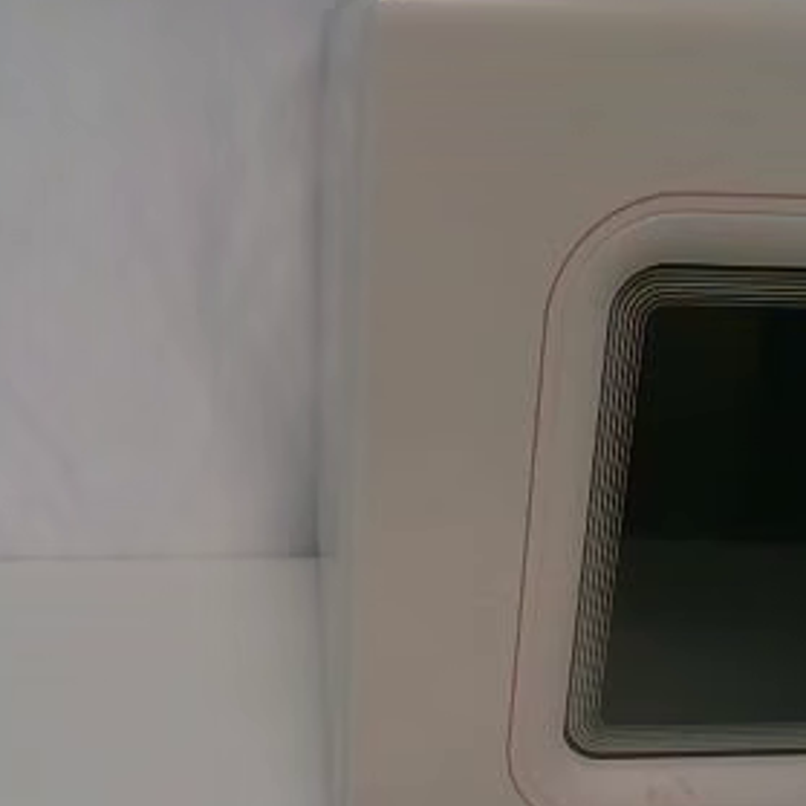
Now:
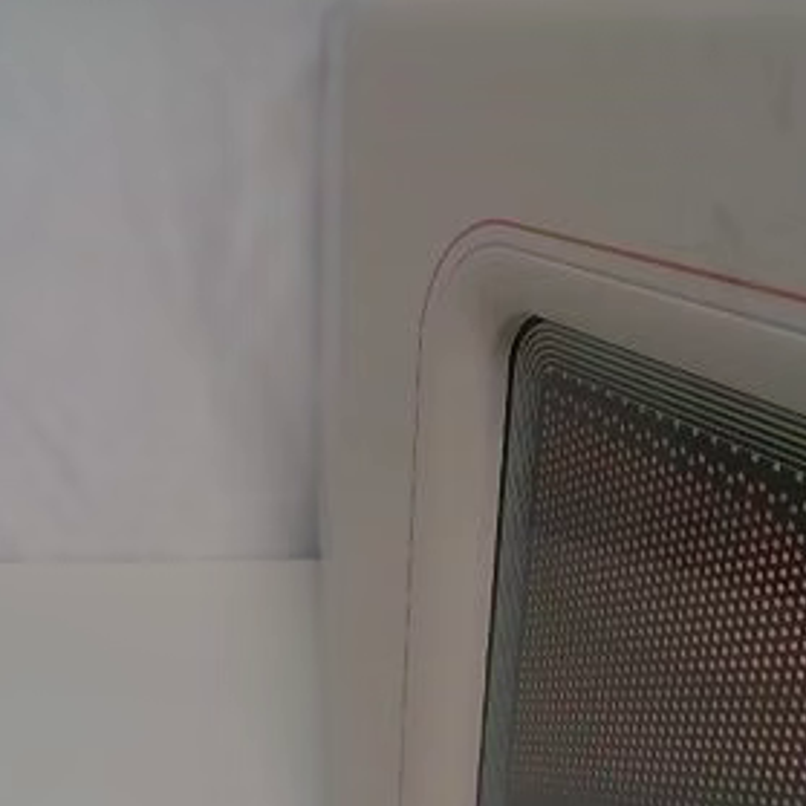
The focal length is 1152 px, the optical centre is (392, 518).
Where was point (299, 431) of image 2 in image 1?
[298, 429]
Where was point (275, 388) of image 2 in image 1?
[275, 386]
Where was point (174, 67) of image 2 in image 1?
[173, 64]
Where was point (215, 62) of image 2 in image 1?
[214, 59]
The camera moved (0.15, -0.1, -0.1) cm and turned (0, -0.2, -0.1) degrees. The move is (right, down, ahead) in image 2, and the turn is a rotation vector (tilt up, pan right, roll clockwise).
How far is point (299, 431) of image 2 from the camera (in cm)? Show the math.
In image 1: (298, 429)
Lens distortion: small
With the camera's turn undone = (298, 429) rotated by (0, 0.2, 0.1) degrees = (302, 429)
Shift in x = 302 - 299 = 3 px, too small to triangulate
Estimated depth ~ 54.9 cm
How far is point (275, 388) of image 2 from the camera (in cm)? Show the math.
In image 1: (275, 386)
Lens distortion: small
With the camera's turn undone = (275, 386) rotated by (0, 0.2, 0.1) degrees = (279, 386)
Shift in x = 279 - 275 = 4 px, too small to triangulate
Estimated depth ~ 53.8 cm
